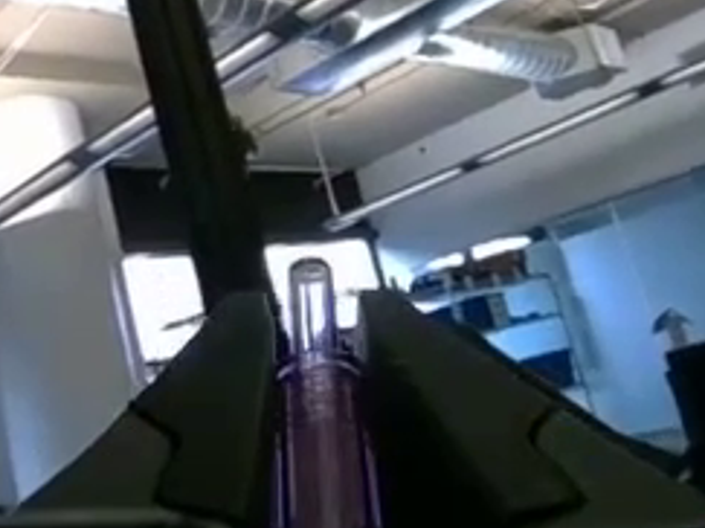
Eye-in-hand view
Depth of point (224, 161) from the viewer? Round it. Answer: I'd estimate 0.5 meters.
Depth to point (97, 337), please. Round it. Answer: Maybe 4.7 meters.
Could you estimate how far point (294, 178) is from the camera? Round it. Answer: 6.2 meters.
